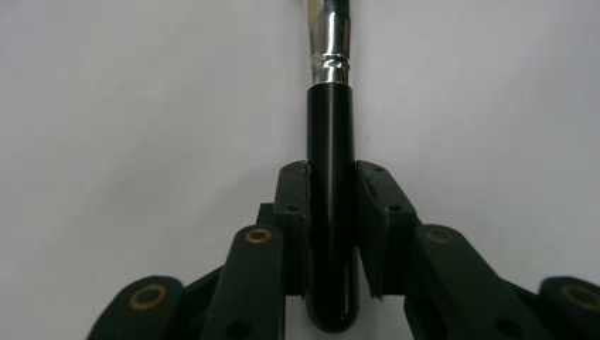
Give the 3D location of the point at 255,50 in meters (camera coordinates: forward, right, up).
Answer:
(0.128, -0.019, 0.050)

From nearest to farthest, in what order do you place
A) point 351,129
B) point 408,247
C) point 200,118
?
point 408,247 → point 351,129 → point 200,118

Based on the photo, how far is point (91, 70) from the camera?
0.128m

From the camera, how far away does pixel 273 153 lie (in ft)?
0.381

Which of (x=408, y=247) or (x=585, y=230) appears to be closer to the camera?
(x=408, y=247)

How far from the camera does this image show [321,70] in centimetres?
9.8

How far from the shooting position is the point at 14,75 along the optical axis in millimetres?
128

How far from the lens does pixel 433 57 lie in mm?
125

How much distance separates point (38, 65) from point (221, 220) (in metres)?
0.105

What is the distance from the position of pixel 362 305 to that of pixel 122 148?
0.106 m

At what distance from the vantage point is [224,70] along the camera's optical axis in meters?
0.126

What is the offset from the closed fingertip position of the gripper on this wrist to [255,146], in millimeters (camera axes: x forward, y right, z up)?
(4, -27, 16)

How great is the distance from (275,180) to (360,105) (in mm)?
44

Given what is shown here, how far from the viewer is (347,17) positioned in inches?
4.15

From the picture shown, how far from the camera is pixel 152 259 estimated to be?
0.108m

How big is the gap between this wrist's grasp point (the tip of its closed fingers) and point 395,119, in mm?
38

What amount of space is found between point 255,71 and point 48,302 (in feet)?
0.366

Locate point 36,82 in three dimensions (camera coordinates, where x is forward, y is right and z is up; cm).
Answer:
(12.7, -11.0, 3.6)

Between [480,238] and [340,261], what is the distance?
2.28 inches

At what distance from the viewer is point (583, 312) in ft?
0.164

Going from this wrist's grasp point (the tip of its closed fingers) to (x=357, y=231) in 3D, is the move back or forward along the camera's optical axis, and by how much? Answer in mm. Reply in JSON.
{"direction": "back", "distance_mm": 29}

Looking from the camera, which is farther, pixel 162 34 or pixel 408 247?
pixel 162 34

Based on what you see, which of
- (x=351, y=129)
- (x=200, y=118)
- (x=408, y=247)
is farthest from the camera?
(x=200, y=118)

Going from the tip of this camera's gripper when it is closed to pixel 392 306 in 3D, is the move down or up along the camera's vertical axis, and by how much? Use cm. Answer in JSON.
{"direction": "down", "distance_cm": 3.8}

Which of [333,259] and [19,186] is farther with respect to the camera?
[19,186]

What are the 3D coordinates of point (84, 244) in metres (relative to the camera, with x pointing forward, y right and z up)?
(0.110, -0.078, -0.027)
